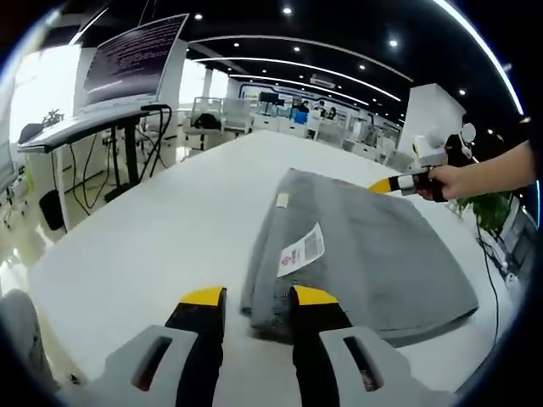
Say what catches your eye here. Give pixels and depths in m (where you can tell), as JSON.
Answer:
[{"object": "white table", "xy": [170, 229], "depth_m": 0.173}, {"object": "grey towel", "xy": [373, 246], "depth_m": 0.206}, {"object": "plant", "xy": [488, 210]}, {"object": "dark monitor", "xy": [131, 59]}, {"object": "standing desk", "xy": [81, 127]}, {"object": "white printed label", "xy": [301, 250], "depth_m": 0.146}]

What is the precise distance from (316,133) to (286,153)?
92.40 inches

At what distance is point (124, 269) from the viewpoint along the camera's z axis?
0.377 feet

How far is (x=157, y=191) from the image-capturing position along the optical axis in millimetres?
233

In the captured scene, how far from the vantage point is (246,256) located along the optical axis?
16.5 centimetres

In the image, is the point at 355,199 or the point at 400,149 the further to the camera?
the point at 400,149

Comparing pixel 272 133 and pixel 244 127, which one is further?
pixel 244 127

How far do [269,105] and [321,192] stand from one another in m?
6.068

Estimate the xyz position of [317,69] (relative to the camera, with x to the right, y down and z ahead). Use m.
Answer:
(1.504, -4.015, 3.962)

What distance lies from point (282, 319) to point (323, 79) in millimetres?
6895

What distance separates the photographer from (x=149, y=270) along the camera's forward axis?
4.87 inches

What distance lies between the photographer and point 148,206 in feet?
0.648

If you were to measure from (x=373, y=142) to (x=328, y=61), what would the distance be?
8.812 ft

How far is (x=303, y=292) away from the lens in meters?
0.099

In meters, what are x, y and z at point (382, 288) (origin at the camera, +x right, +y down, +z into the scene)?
(0.121, 0.085, 0.144)

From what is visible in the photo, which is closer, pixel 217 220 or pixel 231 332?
pixel 231 332

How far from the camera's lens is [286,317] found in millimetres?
110

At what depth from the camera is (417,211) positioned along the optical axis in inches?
13.51
